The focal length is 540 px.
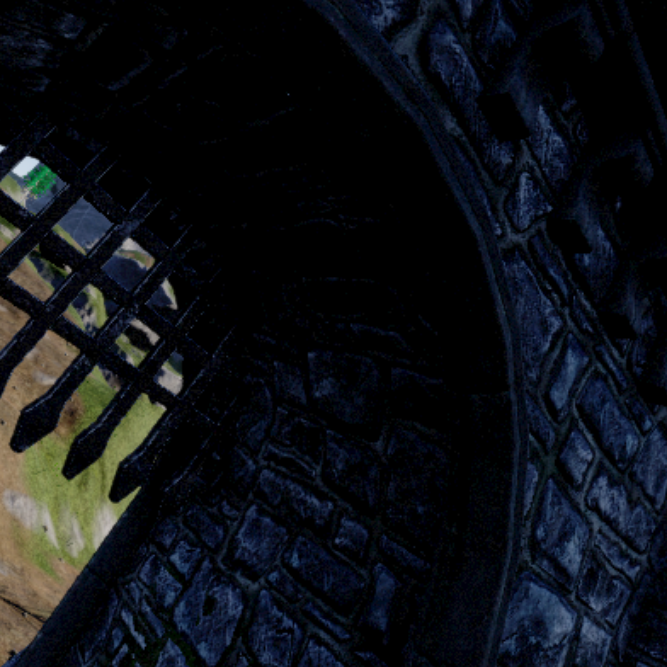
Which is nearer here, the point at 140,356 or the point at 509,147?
the point at 509,147

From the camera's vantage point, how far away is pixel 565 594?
429 centimetres

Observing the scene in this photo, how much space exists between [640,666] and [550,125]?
468cm

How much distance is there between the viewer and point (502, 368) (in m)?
3.05

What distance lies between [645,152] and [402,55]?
2010 mm

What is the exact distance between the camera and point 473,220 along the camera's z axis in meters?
2.72

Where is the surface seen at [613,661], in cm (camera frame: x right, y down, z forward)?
(242, 280, 498)

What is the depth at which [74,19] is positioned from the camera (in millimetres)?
2512

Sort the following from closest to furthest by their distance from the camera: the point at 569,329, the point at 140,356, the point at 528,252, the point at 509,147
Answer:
the point at 509,147 → the point at 528,252 → the point at 569,329 → the point at 140,356

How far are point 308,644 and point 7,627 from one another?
431 inches

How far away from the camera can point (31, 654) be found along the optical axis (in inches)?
228

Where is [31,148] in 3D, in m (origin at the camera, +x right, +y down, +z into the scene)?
(-2.39, -1.48, 4.19)

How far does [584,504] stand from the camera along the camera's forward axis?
432cm

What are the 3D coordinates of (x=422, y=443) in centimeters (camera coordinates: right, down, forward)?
(61, 73, 378)

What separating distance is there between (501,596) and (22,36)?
410 cm

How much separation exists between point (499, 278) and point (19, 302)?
3.68 m

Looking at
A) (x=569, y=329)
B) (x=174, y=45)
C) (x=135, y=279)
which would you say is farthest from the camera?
(x=135, y=279)

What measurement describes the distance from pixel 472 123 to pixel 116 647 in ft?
18.3

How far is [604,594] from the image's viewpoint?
4725mm

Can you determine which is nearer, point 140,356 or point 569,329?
point 569,329

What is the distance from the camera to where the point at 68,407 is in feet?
87.9

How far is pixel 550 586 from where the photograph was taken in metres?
4.13

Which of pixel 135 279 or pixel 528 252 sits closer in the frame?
pixel 528 252
